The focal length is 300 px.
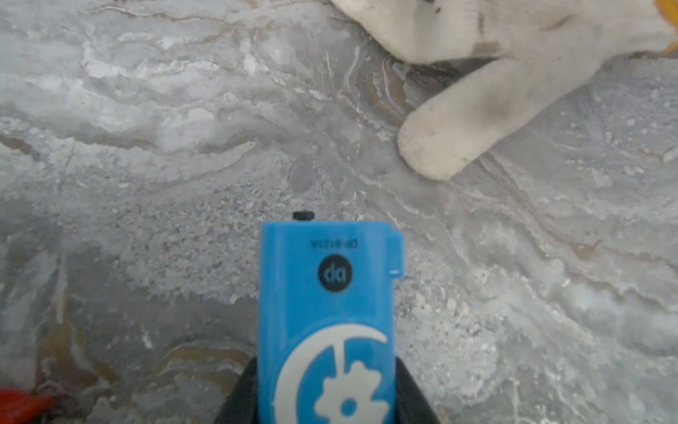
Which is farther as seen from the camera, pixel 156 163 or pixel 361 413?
pixel 156 163

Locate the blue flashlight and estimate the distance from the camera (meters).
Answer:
[326,295], 0.071 meters

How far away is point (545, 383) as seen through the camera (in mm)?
118

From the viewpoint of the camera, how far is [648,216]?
13.8 centimetres

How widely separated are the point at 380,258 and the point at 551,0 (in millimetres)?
132

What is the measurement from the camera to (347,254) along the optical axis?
7.3 cm

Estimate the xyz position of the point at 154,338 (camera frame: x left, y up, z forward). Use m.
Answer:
(0.063, -0.040, 0.101)

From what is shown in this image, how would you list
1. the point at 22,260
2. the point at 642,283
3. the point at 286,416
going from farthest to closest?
the point at 642,283 → the point at 22,260 → the point at 286,416

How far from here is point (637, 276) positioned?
0.132 m

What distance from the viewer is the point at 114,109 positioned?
0.364 ft

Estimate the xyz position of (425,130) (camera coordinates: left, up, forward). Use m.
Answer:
(-0.035, 0.031, 0.122)

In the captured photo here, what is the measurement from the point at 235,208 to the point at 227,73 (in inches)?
2.07

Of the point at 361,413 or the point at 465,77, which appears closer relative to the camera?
the point at 361,413

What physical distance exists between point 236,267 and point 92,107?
0.261ft

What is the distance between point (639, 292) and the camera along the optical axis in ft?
0.428

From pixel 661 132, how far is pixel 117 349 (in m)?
0.246

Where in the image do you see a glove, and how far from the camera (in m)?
[509,22], 0.124 m

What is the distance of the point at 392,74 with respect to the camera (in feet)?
0.429

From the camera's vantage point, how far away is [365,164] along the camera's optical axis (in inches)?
4.80
